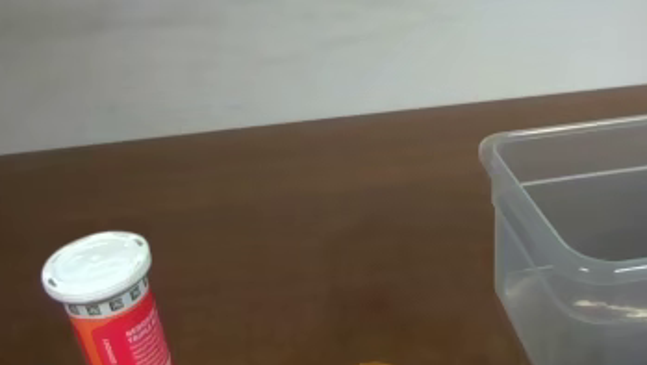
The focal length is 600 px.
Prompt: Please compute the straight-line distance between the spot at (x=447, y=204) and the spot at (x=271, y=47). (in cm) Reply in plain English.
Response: roughly 24.6 cm

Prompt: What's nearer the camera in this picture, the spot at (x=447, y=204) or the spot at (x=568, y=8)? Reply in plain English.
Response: It looks like the spot at (x=447, y=204) is nearer.

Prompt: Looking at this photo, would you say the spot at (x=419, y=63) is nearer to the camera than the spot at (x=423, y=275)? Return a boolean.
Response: False

